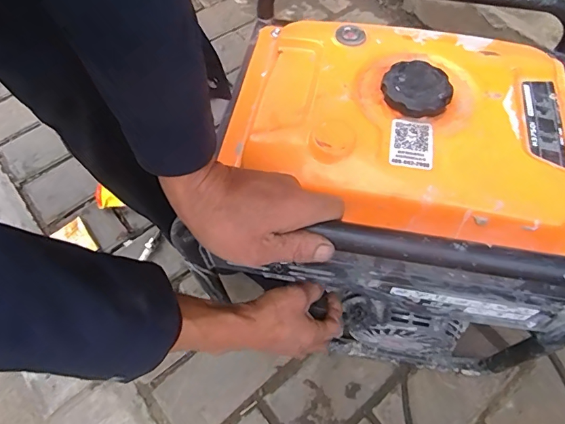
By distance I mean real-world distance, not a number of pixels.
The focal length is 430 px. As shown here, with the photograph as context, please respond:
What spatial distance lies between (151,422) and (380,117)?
602 mm

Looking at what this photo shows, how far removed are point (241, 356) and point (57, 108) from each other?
0.49 metres

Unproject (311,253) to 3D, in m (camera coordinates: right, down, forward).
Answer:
(0.023, 0.032, 0.338)

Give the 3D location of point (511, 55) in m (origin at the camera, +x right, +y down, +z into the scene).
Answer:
(0.259, -0.177, 0.466)

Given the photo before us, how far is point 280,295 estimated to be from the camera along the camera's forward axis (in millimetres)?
477

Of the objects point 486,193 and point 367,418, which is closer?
point 486,193

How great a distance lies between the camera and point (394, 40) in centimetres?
47.6

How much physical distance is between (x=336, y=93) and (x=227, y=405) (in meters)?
0.54

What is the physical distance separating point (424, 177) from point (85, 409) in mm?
655

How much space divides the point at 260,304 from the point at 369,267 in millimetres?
123

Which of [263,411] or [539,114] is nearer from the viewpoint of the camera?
[539,114]

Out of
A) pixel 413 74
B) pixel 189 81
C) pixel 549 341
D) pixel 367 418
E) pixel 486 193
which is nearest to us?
pixel 189 81

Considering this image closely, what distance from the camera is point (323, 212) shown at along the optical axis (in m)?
0.34

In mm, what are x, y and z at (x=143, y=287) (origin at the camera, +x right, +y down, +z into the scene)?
(-114, 61, 371)

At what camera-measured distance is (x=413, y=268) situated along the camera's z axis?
1.358 feet

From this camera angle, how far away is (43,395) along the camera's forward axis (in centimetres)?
74.4

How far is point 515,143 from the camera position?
40.4cm

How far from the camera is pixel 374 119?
1.387 ft

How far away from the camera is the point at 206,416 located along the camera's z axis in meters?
0.72

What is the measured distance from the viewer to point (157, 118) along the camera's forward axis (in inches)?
11.82

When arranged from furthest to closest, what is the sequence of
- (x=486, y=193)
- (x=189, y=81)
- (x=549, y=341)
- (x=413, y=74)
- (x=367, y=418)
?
1. (x=367, y=418)
2. (x=549, y=341)
3. (x=413, y=74)
4. (x=486, y=193)
5. (x=189, y=81)

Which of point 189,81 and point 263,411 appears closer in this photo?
point 189,81

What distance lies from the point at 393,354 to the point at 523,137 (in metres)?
0.43
